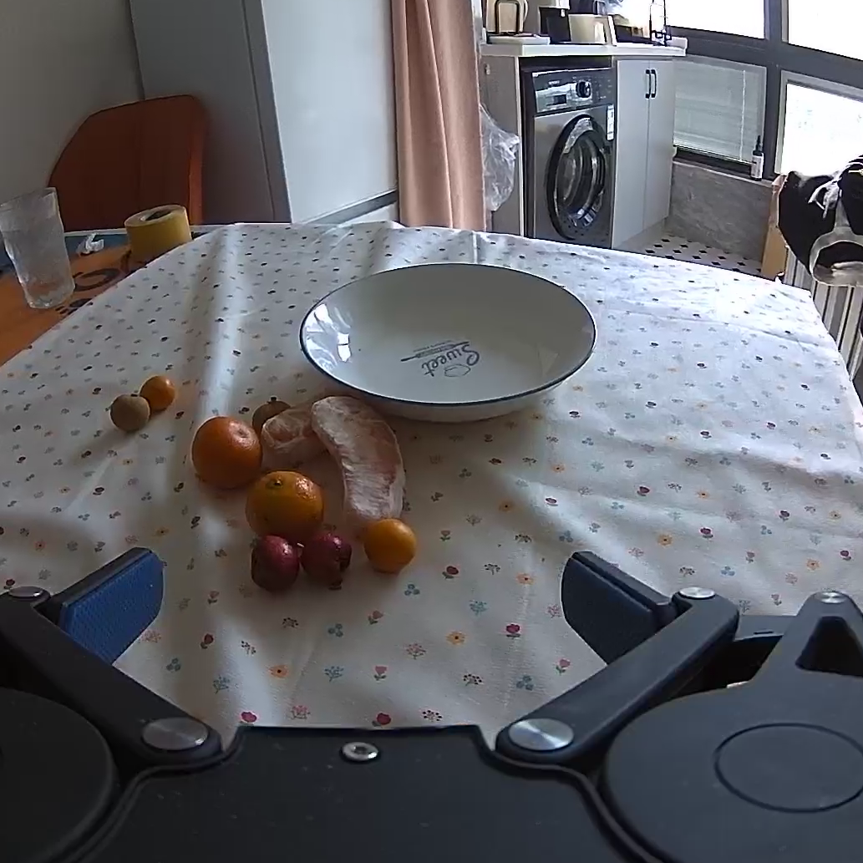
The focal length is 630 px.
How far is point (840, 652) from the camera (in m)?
0.065
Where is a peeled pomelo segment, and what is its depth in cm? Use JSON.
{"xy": [361, 458], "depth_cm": 33.5}
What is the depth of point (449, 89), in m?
1.319
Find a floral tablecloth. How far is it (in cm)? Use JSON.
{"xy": [716, 455], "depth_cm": 33.7}
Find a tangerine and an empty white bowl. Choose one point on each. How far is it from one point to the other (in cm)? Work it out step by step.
Tangerine: pixel (284, 505), depth: about 30.7 cm
Empty white bowl: pixel (571, 353), depth: about 40.0 cm
Gap across the image: about 19.8 cm
Depth gap = 40.0 - 30.7 = 9.3 cm
Straight-line distance = sqrt(gap across the image^2 + depth gap^2) = sqrt(19.8^2 + 9.3^2) = 21.9 cm
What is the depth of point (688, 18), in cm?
215.5
